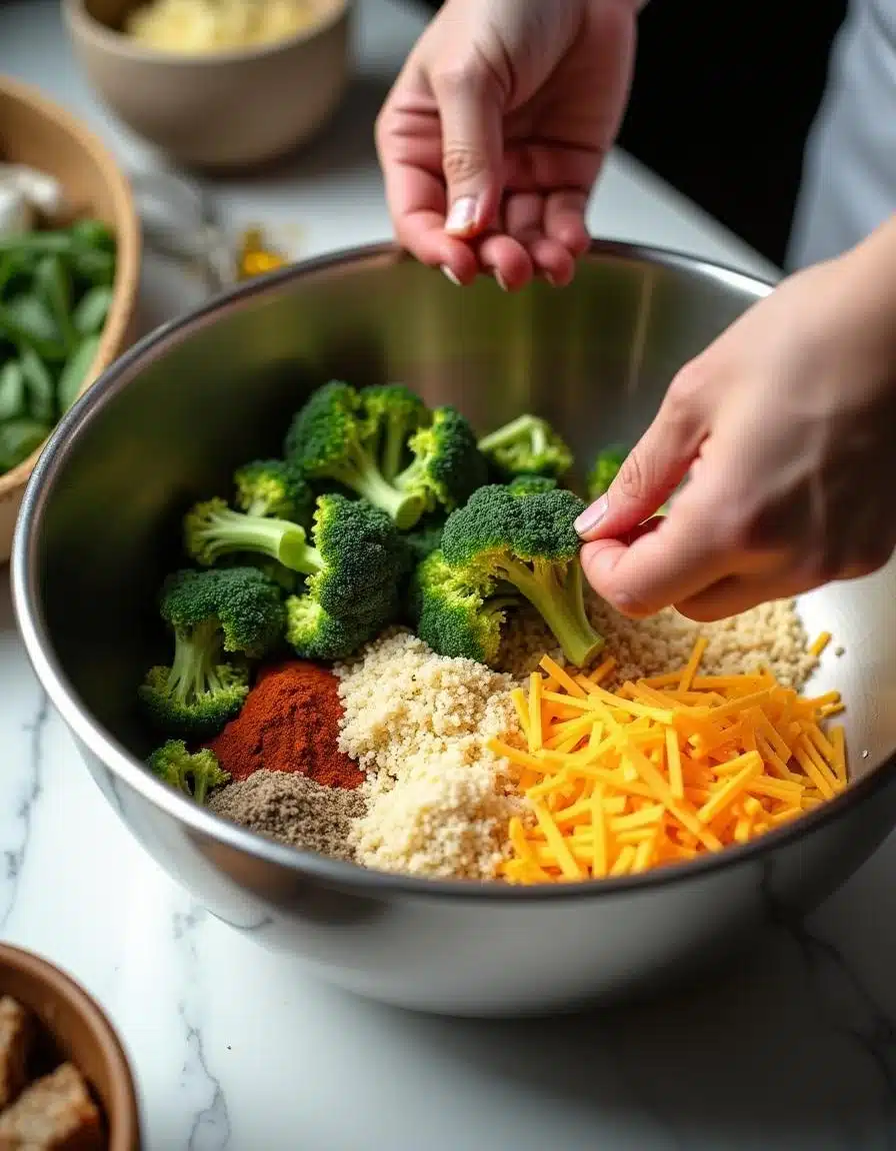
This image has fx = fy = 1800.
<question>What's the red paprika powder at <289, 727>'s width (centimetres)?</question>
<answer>Approx. 4.5 cm.</answer>
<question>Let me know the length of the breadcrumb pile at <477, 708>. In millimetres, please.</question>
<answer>Approx. 159 mm.</answer>
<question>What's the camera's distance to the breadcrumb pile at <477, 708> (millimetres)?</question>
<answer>Approx. 620 mm.</answer>
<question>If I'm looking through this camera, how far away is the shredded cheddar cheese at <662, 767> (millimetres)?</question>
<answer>Approx. 581 mm.</answer>
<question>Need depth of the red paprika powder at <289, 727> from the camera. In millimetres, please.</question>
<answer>Approx. 621 mm.</answer>
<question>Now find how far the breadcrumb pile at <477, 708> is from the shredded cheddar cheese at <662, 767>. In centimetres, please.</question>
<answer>Approx. 7.3 cm.</answer>
